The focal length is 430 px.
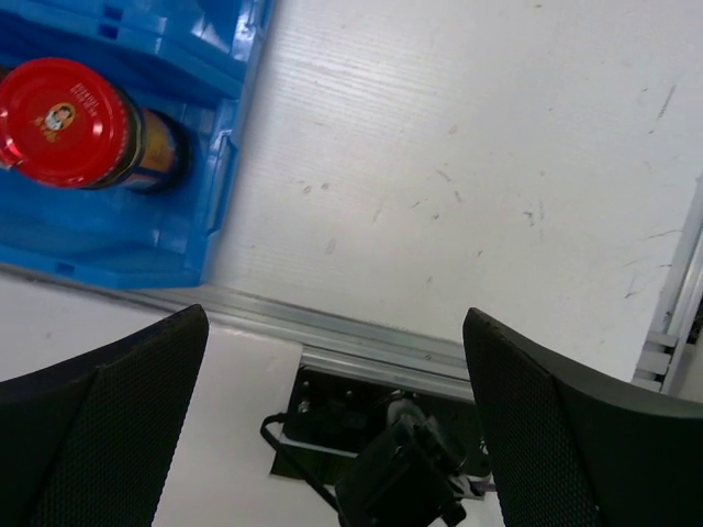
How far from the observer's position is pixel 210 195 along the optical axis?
1.025 feet

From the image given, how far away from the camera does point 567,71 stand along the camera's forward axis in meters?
0.368

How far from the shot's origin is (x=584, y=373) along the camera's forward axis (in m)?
0.090

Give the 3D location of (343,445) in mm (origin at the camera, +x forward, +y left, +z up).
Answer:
(395, 8, -161)

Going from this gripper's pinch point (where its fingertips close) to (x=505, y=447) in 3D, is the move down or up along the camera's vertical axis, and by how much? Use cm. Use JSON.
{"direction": "down", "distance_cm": 2.8}

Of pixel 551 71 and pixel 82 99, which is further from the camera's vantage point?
pixel 551 71

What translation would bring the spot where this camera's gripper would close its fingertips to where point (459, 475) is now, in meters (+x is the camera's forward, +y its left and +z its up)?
(0.125, -0.076, -0.116)

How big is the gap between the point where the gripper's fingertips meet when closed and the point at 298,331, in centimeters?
24.2

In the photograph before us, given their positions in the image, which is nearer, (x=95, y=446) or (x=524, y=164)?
(x=95, y=446)

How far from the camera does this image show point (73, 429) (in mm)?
80

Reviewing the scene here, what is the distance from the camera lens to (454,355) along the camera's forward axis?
0.400m

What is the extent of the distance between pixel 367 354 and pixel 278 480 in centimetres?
14.6

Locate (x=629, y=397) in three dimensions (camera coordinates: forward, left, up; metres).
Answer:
(0.075, -0.049, -0.023)

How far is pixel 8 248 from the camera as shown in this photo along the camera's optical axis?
25.4cm

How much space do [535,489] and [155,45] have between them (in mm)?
277

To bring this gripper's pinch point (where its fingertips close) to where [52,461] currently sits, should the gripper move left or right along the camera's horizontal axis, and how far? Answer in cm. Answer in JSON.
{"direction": "left", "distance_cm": 4.6}

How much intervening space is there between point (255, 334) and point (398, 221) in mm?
160

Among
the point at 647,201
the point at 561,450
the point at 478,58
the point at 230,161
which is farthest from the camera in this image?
the point at 647,201

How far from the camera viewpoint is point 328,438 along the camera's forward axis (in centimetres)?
39.4

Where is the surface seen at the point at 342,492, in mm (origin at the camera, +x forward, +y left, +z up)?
(275, 6, -143)

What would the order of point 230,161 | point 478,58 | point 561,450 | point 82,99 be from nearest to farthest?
point 561,450
point 82,99
point 230,161
point 478,58

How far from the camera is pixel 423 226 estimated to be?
0.378 metres

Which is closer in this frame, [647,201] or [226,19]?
[226,19]

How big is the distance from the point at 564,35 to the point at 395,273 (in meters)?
0.249

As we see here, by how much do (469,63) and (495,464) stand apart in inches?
13.43

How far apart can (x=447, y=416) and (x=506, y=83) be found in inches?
11.81

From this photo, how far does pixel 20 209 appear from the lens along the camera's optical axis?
0.355 metres
